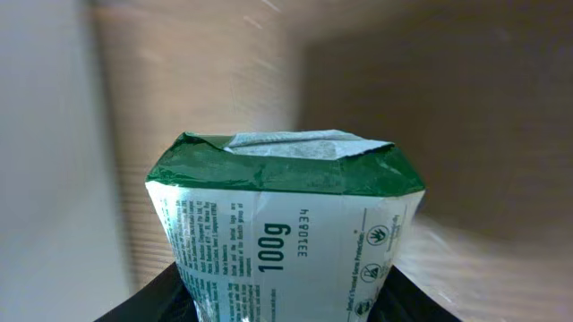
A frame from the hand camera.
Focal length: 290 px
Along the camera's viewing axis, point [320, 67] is 109 mm out.
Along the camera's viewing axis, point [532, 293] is 103 mm out.
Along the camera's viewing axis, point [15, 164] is 168 mm out.
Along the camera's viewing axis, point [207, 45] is 121 mm out.
